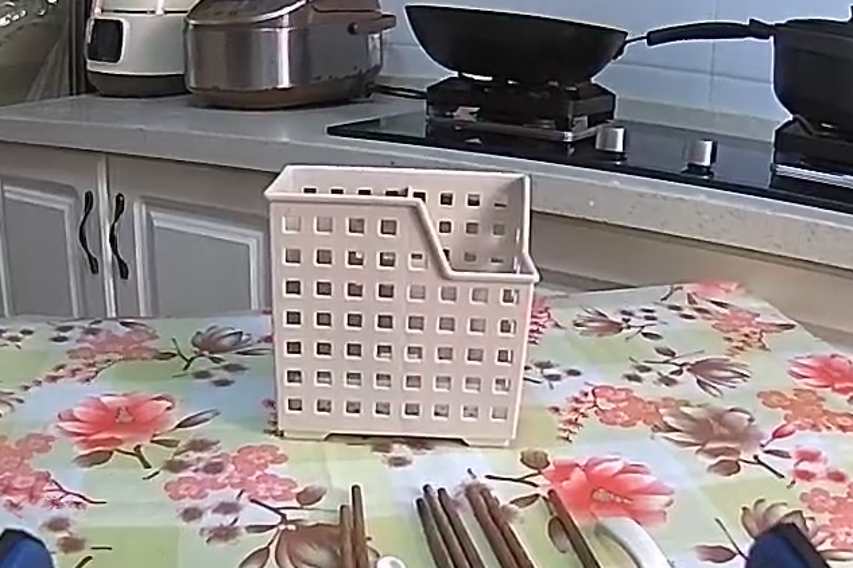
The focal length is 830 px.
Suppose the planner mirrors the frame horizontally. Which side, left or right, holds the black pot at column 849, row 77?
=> Left.
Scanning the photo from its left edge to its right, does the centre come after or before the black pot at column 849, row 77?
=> Before.
